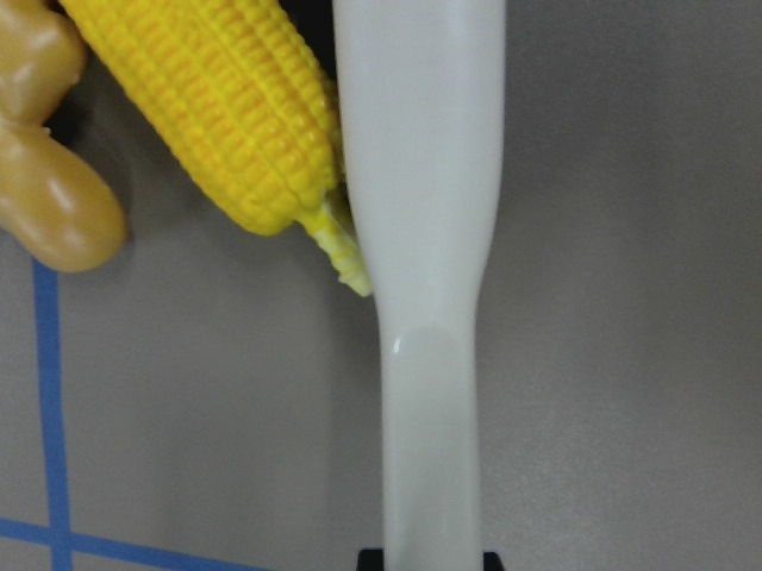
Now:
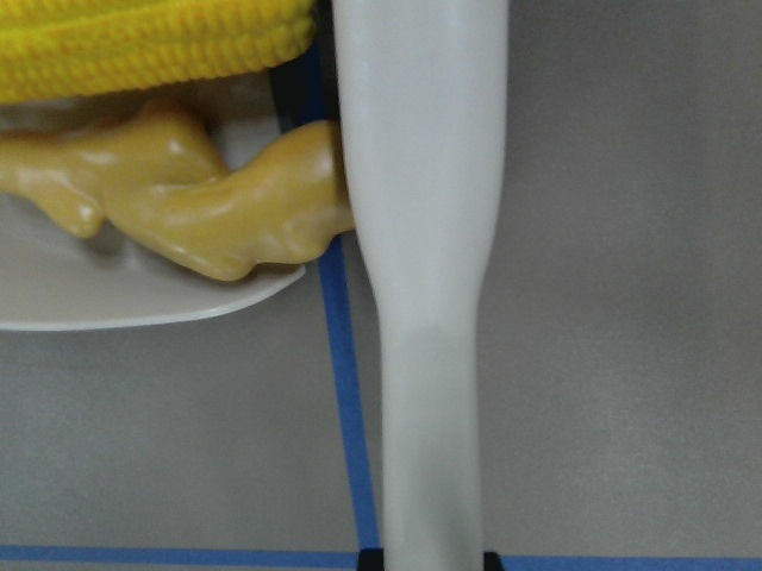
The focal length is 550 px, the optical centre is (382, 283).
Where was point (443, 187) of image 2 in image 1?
moved
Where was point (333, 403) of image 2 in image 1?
out of view
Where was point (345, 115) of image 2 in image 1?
moved
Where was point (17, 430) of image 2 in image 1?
out of view
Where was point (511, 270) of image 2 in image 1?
[156, 246]
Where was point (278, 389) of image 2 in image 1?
out of view
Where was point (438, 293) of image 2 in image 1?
moved
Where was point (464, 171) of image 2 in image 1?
moved
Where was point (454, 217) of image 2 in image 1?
moved
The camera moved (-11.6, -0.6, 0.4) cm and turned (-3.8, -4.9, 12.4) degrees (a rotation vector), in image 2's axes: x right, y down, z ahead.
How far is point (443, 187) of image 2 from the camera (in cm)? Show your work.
Match in image 1: it moved, so can't triangulate
Estimated depth ≈ 11.9 cm
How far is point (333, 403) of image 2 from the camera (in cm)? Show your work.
Match in image 1: out of view, so can't triangulate
Estimated depth ≈ 23.5 cm
